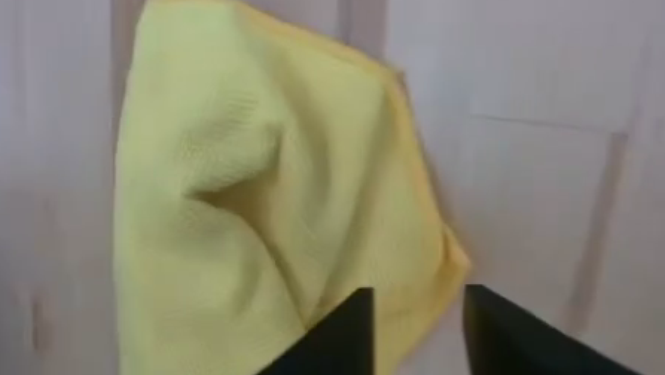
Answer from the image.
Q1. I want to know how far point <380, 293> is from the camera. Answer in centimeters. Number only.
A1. 15.0

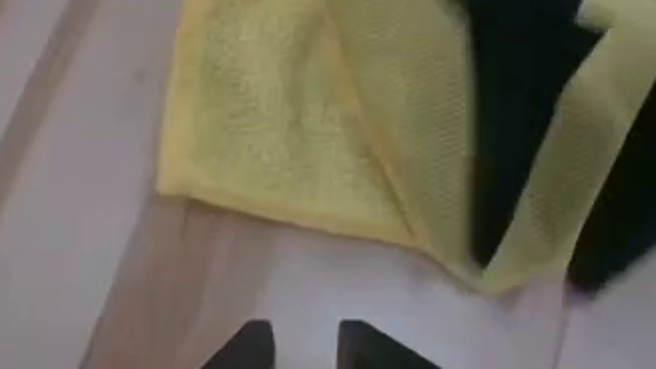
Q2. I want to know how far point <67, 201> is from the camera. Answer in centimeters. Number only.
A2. 17.1

